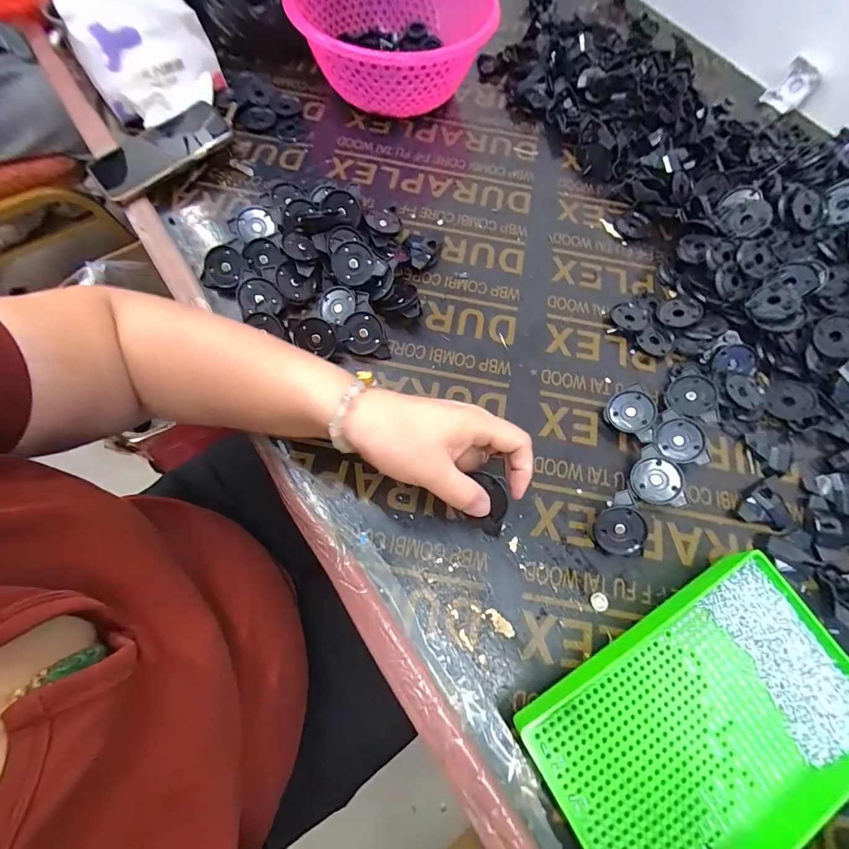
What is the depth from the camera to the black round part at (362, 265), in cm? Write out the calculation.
Opposite edges: (342, 244), (381, 276)
True size parallel to the image plane ≈ 5.2 cm
Size in pixels = sqrt((381 - 342)^2 + (276 - 244)^2) = 50 px
Focal length ≈ 400 px
Depth = focal length * true size / size in pixels = 400 * 5.2 / 50 = 41.6 cm
